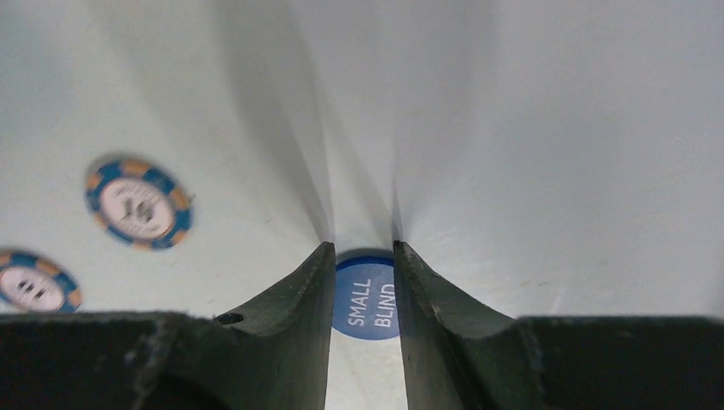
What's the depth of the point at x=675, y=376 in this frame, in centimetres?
3.1 cm
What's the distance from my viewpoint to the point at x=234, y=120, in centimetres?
12.4 cm
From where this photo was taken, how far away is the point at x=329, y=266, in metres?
0.112 m
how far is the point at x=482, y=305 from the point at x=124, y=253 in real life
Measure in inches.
5.9 in
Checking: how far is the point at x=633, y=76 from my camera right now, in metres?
0.110 m
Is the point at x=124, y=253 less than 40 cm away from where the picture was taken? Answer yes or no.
yes
